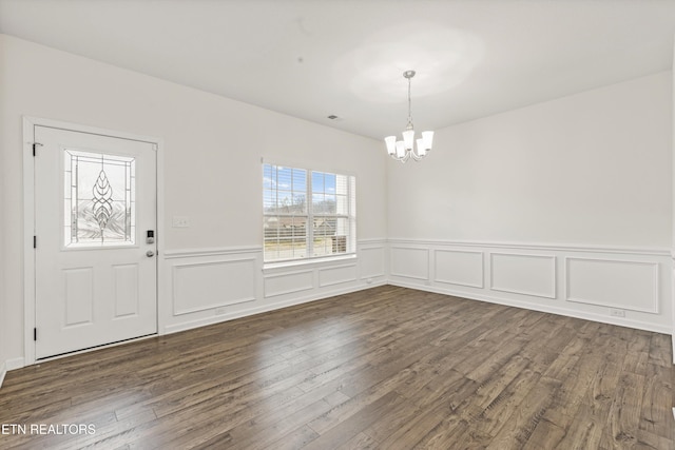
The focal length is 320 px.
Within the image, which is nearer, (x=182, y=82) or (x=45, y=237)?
(x=45, y=237)

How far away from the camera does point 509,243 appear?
14.9 feet

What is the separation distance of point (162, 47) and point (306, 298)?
11.6ft

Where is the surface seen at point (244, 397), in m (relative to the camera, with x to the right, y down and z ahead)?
(-0.65, 1.21, 2.20)

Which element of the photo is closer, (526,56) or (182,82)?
(526,56)

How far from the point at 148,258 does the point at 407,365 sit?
2840 mm

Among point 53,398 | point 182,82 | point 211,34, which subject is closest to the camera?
point 53,398

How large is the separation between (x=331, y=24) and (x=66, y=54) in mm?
2484

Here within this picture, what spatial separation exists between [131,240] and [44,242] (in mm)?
661

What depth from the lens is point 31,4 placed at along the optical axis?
2281 millimetres

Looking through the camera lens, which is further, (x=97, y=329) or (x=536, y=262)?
(x=536, y=262)

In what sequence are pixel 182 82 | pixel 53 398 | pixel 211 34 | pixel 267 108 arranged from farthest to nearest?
pixel 267 108
pixel 182 82
pixel 211 34
pixel 53 398

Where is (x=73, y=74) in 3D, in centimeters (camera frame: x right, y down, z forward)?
(-247, -141, 295)

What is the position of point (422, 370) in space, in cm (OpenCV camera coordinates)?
(70, 120, 260)

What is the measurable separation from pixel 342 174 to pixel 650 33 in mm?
3803

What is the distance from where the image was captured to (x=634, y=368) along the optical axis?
2.61m

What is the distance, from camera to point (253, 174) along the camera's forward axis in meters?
4.22

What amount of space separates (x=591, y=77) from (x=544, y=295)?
2686 millimetres

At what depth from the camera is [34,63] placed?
9.05 ft

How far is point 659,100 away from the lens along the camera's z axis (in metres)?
3.40

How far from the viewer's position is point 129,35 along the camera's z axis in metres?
2.65

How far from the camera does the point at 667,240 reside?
3402 mm

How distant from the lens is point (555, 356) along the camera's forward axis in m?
2.85
